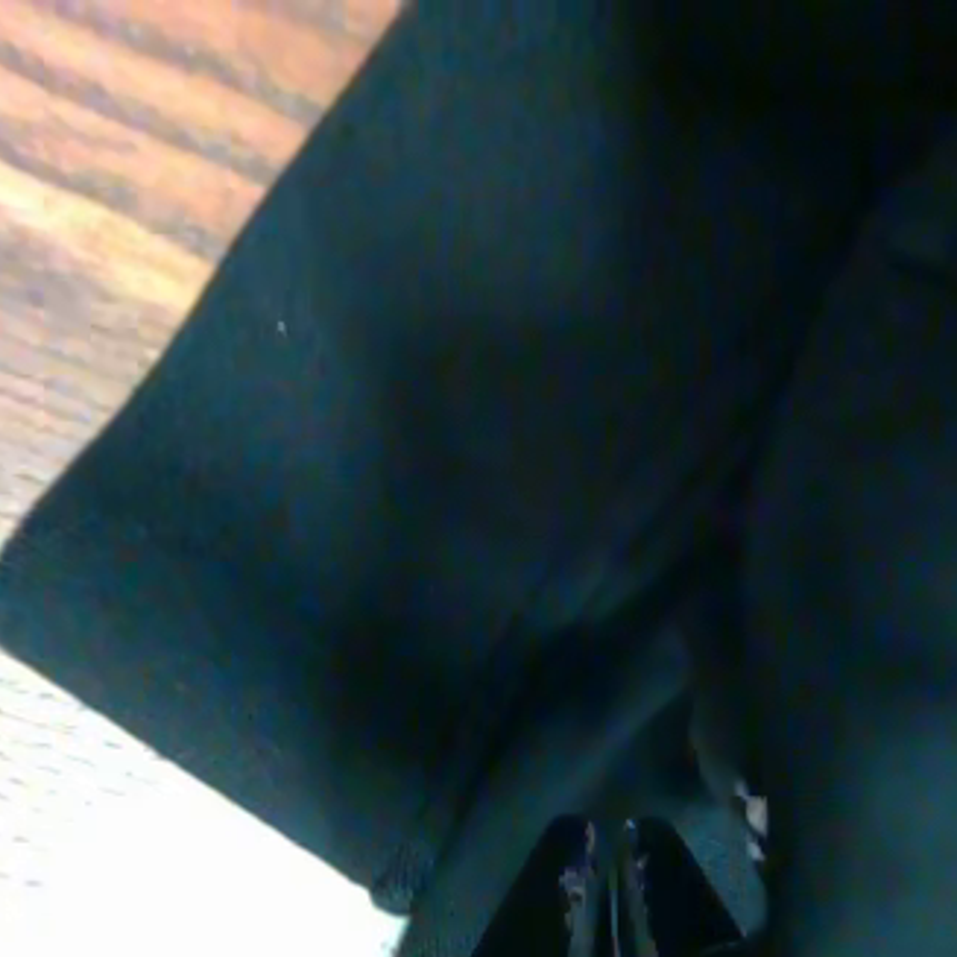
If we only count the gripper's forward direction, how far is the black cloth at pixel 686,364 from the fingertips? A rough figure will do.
It's 6 centimeters.
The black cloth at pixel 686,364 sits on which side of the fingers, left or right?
Should be right.
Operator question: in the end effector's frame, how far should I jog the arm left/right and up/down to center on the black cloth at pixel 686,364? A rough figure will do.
Move 1 centimeter right and 3 centimeters up.
